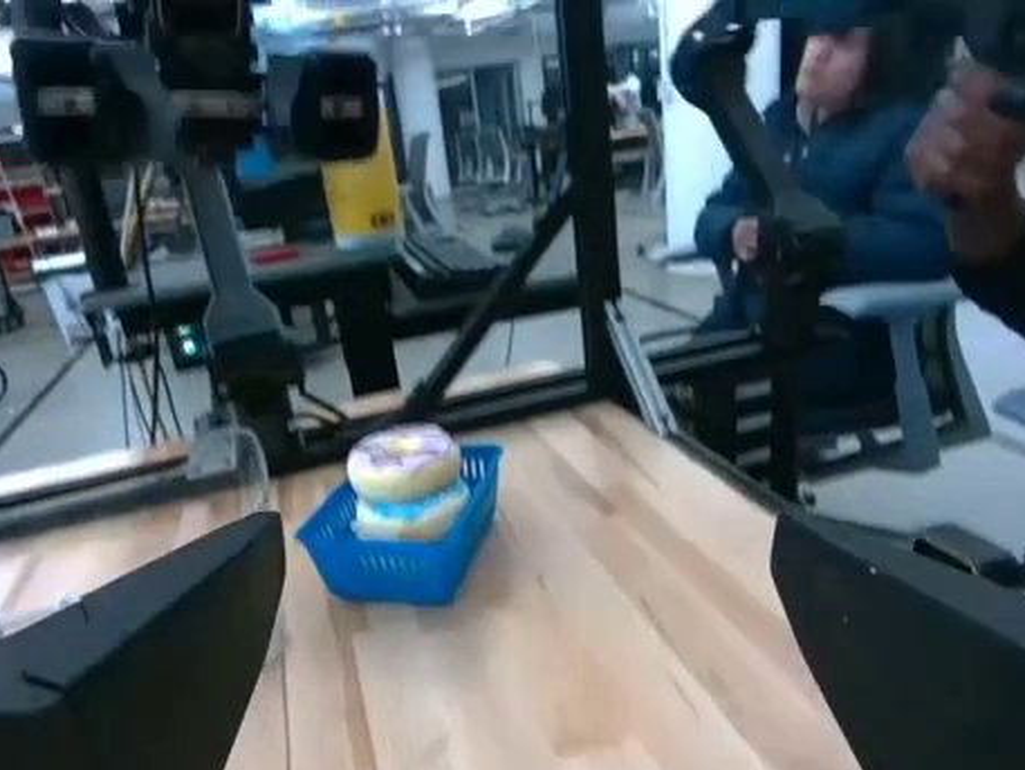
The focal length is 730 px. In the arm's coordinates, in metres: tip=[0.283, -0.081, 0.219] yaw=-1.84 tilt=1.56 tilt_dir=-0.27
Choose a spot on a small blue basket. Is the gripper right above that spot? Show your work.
Small blue basket: at (373, 571)
Where the gripper would land: below the picture
Error right in the picture ≈ -0.101 m
Error up in the picture ≈ 0.323 m
Picture right, in the arm's axes = (cos(yaw), sin(yaw)) = (cos(-1.84), sin(-1.84)) = (-0.266, -0.964)
Picture up, in the arm's axes = (-sin(yaw), cos(yaw)) = (0.964, -0.266)
Move = error right × picture right + error up × picture up = -0.101 × (-0.266, -0.964) + 0.323 × (0.964, -0.266) = (0.338, 0.011) m
New position = tip + move = (0.283, -0.081) + (0.338, 0.011) = (0.621, -0.070) m
Distance to move = √(0.338² + 0.011²) = 0.338 m
Lined up (within 0.02 m)? 0.338 ≥ 0.02, so no
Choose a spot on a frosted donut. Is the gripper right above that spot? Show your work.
Frosted donut: at (402, 463)
Where the gripper would land: below the picture
Error right in the picture ≈ -0.075 m
Error up in the picture ≈ 0.357 m
Picture right, in the arm's axes = (cos(yaw), sin(yaw)) = (cos(-1.84), sin(-1.84)) = (-0.266, -0.964)
Picture up, in the arm's axes = (-sin(yaw), cos(yaw)) = (0.964, -0.266)
Move = error right × picture right + error up × picture up = -0.075 × (-0.266, -0.964) + 0.357 × (0.964, -0.266) = (0.364, -0.023) m
New position = tip + move = (0.283, -0.081) + (0.364, -0.023) = (0.647, -0.104) m
Distance to move = √(0.364² + (-0.023)²) = 0.365 m
Lined up (within 0.02 m)? 0.365 ≥ 0.02, so no
